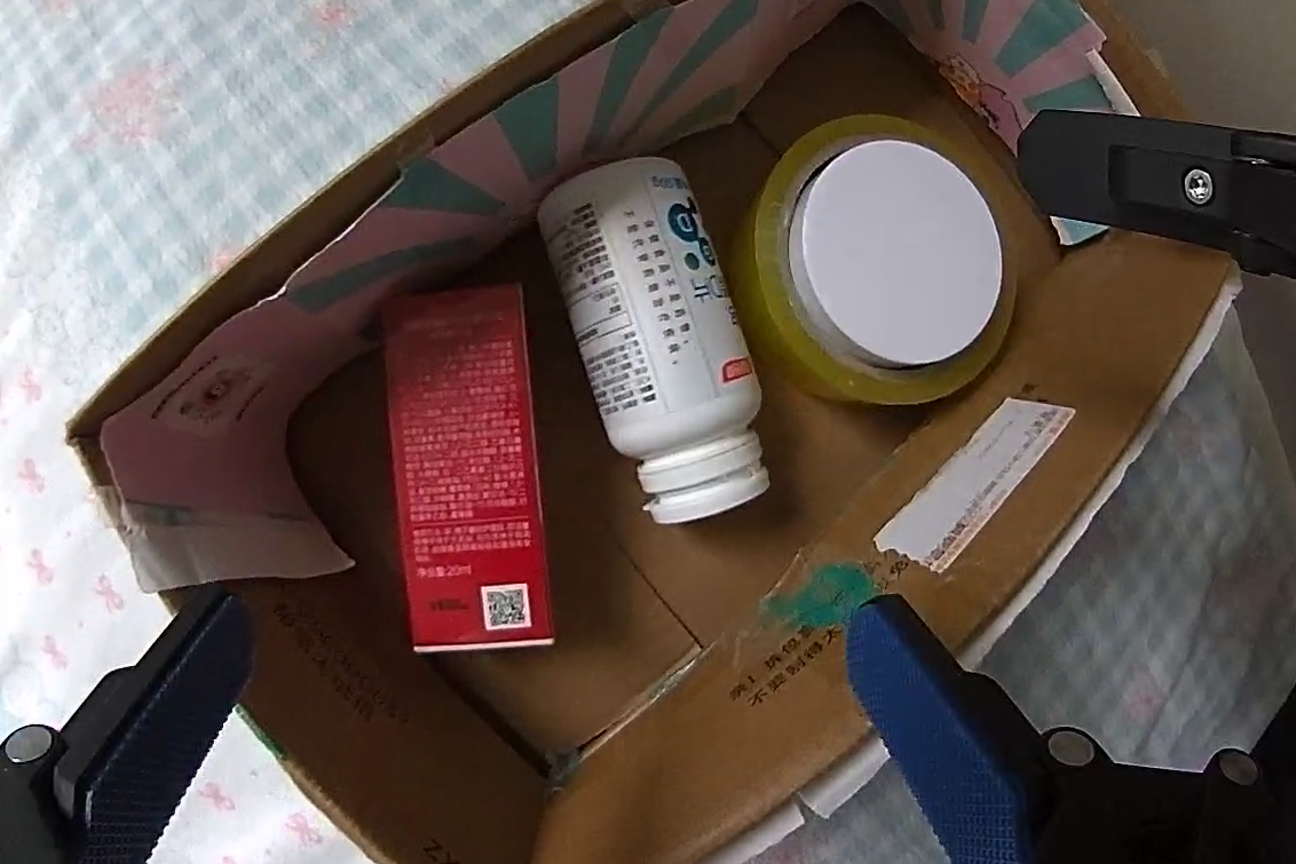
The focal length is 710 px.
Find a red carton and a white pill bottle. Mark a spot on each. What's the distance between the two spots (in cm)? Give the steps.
Red carton: pixel (460, 401), depth ≈ 19.7 cm
White pill bottle: pixel (639, 271), depth ≈ 19.6 cm
Difference across the image ≈ 6.2 cm
Depth difference = 19.7 - 19.6 = 0.1 cm
Total distance = √(difference across the image² + depth difference²) = √(6.2² + 0.1²) = 6.2 cm
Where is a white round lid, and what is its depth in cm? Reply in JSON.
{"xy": [893, 235], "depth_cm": 18.7}
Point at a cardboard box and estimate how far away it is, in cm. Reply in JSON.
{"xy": [696, 664], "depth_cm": 21.3}
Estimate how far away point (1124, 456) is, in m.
0.139
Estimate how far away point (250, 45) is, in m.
0.248
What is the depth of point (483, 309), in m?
0.200
